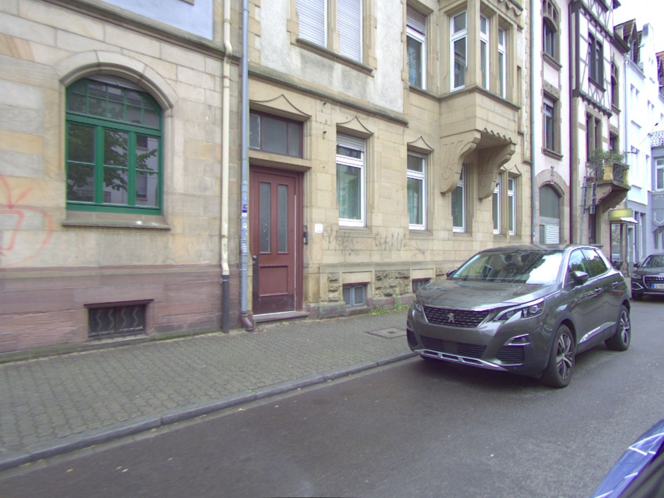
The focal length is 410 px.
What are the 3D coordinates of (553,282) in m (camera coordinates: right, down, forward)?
(2.62, 0.38, 5.03)

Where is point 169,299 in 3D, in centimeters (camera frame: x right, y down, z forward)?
(-250, 75, 622)

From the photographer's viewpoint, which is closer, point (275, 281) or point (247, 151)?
point (247, 151)

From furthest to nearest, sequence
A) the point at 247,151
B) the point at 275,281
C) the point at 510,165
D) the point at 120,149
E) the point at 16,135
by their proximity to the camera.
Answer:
the point at 510,165 > the point at 120,149 > the point at 275,281 > the point at 247,151 > the point at 16,135

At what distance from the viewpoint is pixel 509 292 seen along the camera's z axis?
15.3ft

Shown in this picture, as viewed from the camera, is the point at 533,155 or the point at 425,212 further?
the point at 533,155

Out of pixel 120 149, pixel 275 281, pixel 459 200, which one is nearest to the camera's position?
pixel 275 281

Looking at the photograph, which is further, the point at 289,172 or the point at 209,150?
the point at 289,172

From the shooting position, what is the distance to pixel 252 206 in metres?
7.55

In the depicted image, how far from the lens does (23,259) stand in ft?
16.5

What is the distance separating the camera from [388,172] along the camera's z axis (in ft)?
32.1

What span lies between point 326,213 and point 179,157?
10.4 feet

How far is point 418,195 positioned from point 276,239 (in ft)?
16.8

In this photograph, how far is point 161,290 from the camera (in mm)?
6126

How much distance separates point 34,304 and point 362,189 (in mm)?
6665

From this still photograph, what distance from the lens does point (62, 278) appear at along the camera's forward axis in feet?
17.3

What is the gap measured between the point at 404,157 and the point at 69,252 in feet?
24.7

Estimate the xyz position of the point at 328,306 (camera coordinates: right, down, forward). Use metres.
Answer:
(-0.08, 1.12, 8.37)

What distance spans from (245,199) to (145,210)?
1635mm

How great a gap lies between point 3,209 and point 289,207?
4591mm

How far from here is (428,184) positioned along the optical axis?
11150mm

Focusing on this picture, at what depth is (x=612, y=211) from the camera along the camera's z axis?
2067cm

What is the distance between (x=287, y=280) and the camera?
8110 mm
